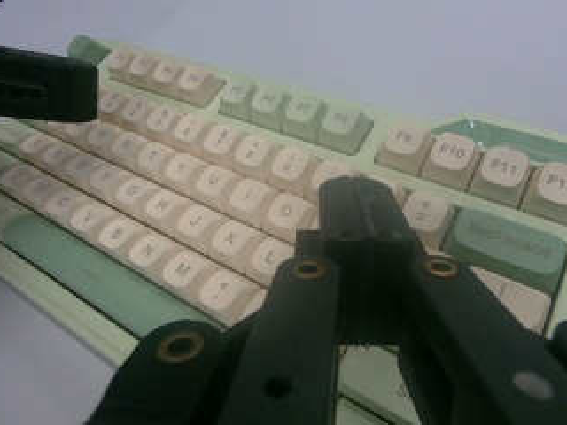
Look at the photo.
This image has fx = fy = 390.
Would the Backspace key at (507, 248) be on the right or left hand side of a person looking over the camera's shoulder?
right

Imagine arms parked at each side of the frame. Which arm, left or right, would need to stretch more to reach the Backspace key at (507, 248)?
left

